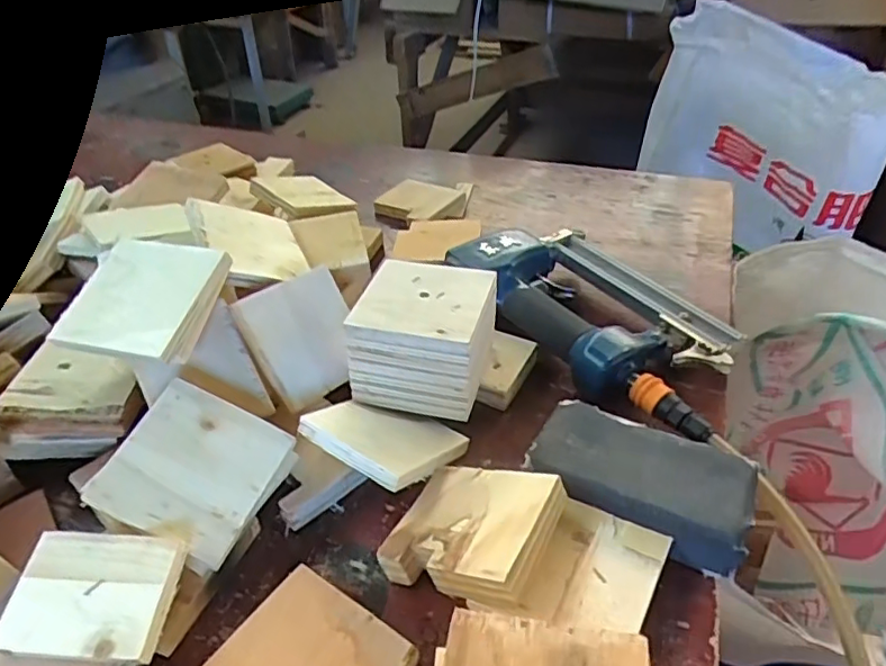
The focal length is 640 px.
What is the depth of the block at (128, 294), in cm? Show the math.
Edges: (48, 339), (231, 260)
Actual size ≈ 13.8 cm
Apparent size = √((231 - 48)² + (339 - 260)²) = 199 px
Depth = focal length × actual size / apparent size = 640 × 13.8 / 199 = 44.4 cm
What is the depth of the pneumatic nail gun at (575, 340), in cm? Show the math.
Edges: (445, 262), (711, 427)
Actual size ≈ 26.1 cm
Apparent size = √((711 - 445)² + (427 - 262)²) = 313 px
Depth = focal length × actual size / apparent size = 640 × 26.1 / 313 = 53.4 cm
